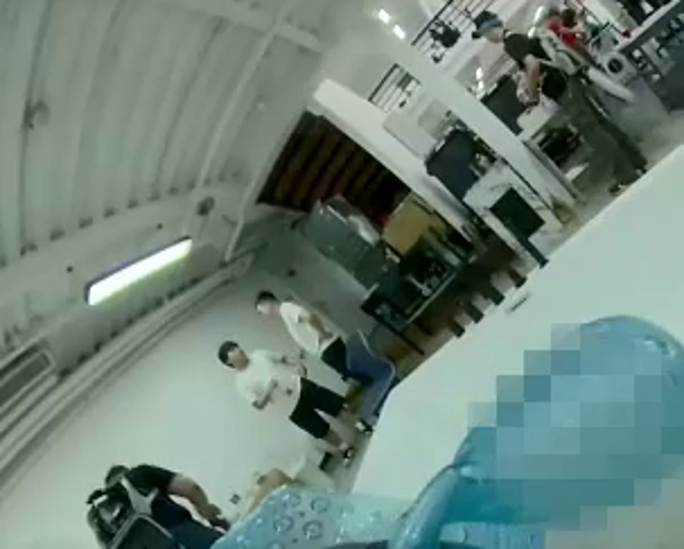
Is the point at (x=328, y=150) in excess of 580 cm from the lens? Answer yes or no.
no
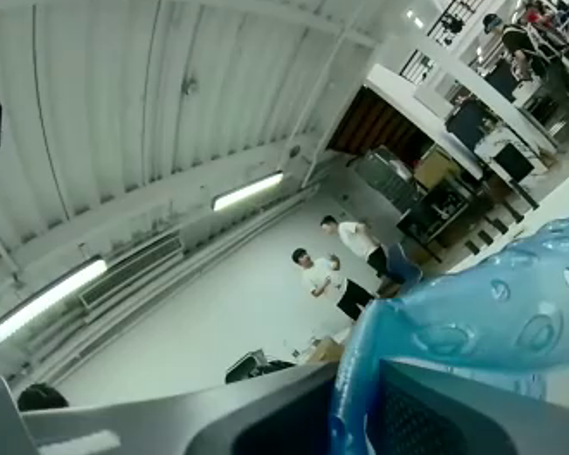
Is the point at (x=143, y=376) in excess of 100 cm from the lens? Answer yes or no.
yes
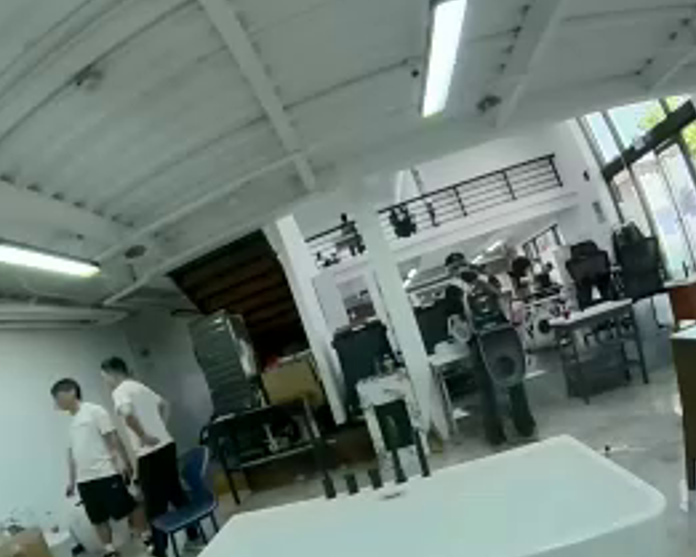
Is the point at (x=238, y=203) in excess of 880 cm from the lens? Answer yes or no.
no
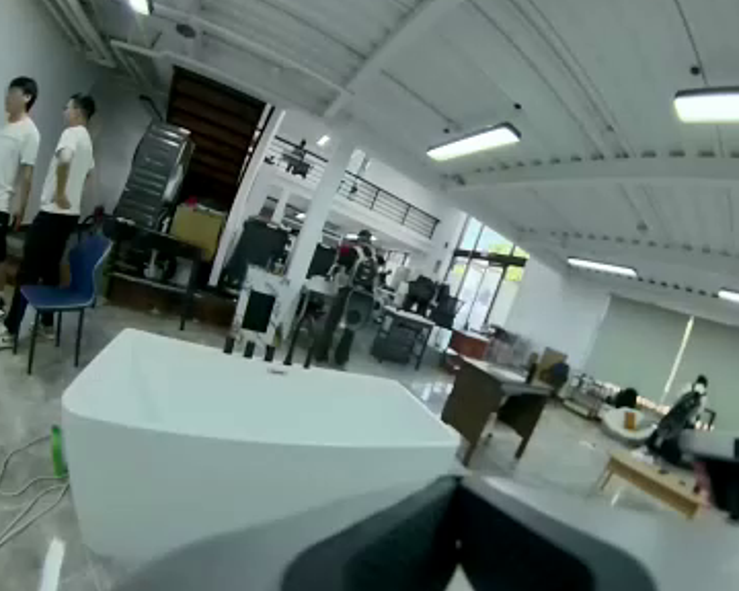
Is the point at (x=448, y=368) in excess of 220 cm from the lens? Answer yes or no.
yes
